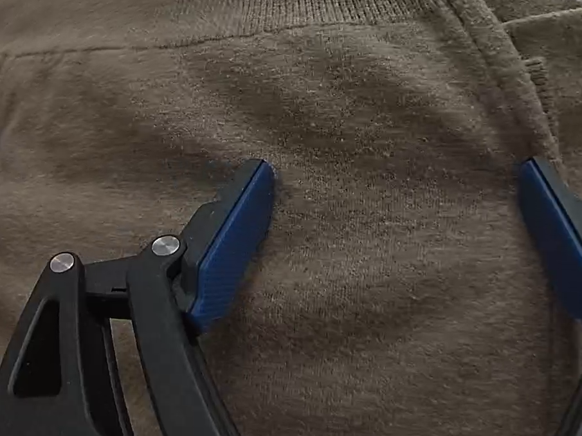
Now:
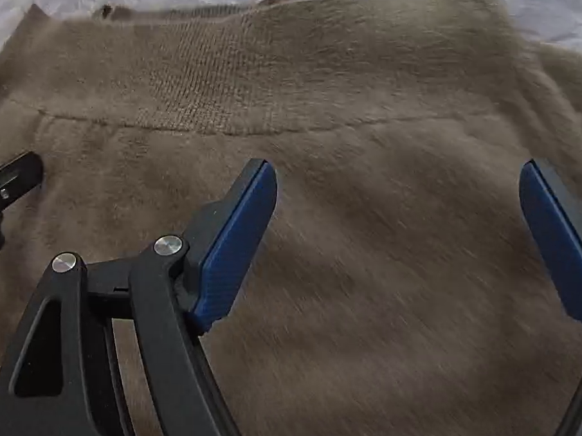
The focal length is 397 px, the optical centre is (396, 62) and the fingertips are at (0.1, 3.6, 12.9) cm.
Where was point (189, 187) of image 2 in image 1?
[117, 95]
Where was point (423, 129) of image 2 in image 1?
[338, 32]
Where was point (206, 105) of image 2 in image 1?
[143, 26]
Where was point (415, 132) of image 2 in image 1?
[331, 35]
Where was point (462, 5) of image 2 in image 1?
out of view
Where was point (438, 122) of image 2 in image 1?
[354, 27]
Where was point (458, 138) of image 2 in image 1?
[374, 41]
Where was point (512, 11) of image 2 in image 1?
out of view
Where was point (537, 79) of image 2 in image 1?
out of view
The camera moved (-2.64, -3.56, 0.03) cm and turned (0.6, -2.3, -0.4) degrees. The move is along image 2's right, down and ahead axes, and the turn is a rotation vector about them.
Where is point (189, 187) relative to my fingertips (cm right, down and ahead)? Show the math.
Same point in image 1: (117, 95)
Lens distortion: too large to triangulate
Depth ≈ 14.0 cm
Right of the camera ≈ -8.4 cm
Down from the camera ≈ 5.1 cm
Offset = (right, down, depth) - fingertips = (-8.4, 5.1, 14.0) - (0.1, 3.6, 12.9) = (-8.5, 1.5, 1.1) cm
Is that point where the fingertips would close? no
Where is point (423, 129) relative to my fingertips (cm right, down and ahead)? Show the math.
Same point in image 1: (338, 32)
Lens distortion: small
With the camera's turn undone = (338, 32) rotated by (-0.6, 2.3, 0.4) degrees = (354, 36)
Disparity in y = 36 - 129 = -93 px
Pixels from centre = 36 - 62 = -26 px
Depth = (focal length · move down - pixels from centre · move ahead) / disparity = (397 · (-3.56) - (-26) · 0.03) / (-93) = (-1413.32 - (-0.78)) / (-93) = -1412.54 / (-93) = 15.2 cm
Right of the camera = (x - centre x) · depth / focal length = (423 - 396) · 15.2 / 397 = 1.0 cm
Down from the camera = (y - centre y) · depth / focal length = (129 - 62) · 15.2 / 397 = 2.6 cm
Offset = (right, down, depth) - fingertips = (1.0, 2.6, 15.2) - (0.1, 3.6, 12.9) = (0.9, -1.0, 2.3) cm
Is that point where the fingertips would close? no
